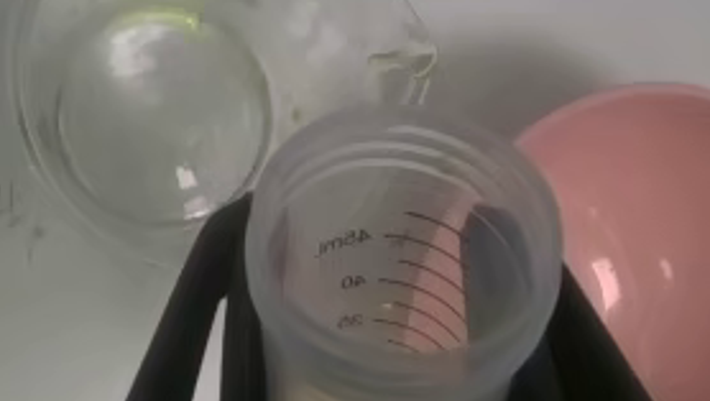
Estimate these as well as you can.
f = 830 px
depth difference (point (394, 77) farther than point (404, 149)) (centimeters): 17
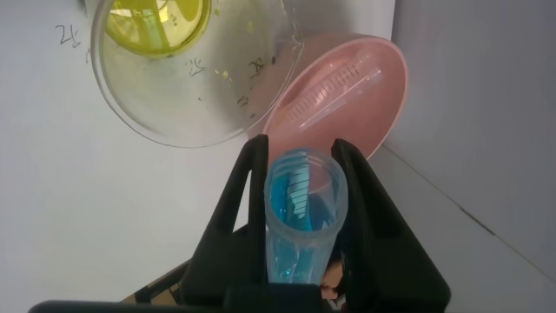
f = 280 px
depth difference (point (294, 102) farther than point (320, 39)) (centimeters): 6
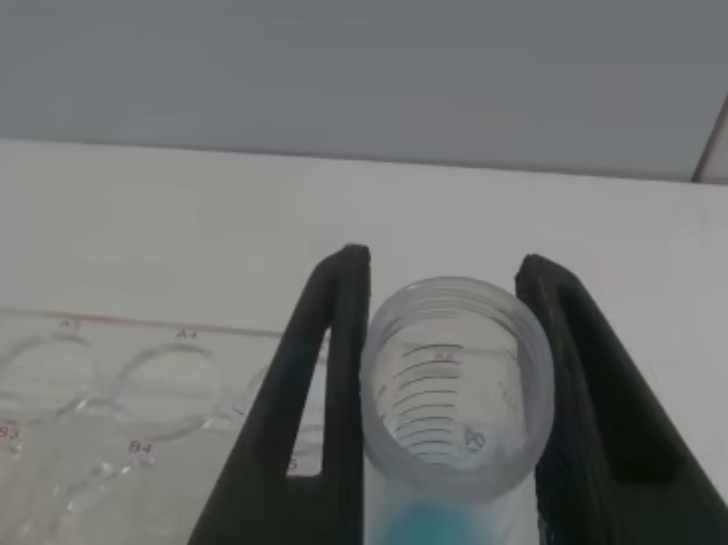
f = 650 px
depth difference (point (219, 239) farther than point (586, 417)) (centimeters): 24
